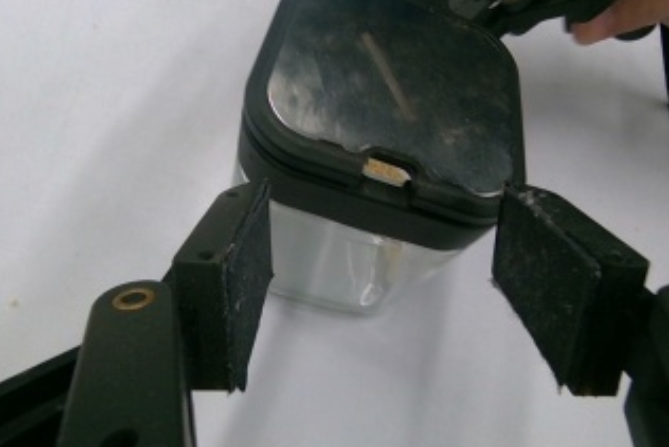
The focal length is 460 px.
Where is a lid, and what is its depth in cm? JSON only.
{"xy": [384, 87], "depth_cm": 12.7}
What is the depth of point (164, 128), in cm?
19.7
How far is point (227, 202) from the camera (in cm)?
8.9
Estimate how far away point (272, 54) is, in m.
0.12
